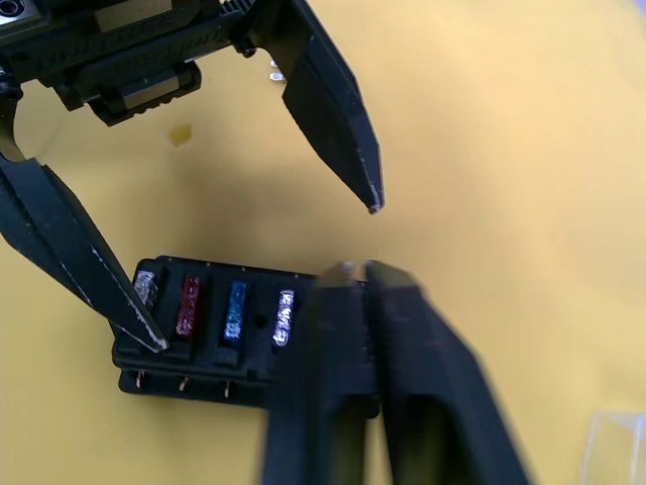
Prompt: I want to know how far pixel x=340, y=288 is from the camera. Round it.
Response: 8 centimeters

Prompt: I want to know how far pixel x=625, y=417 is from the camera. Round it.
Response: 16 centimeters

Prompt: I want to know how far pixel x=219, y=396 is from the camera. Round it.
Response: 13 centimeters

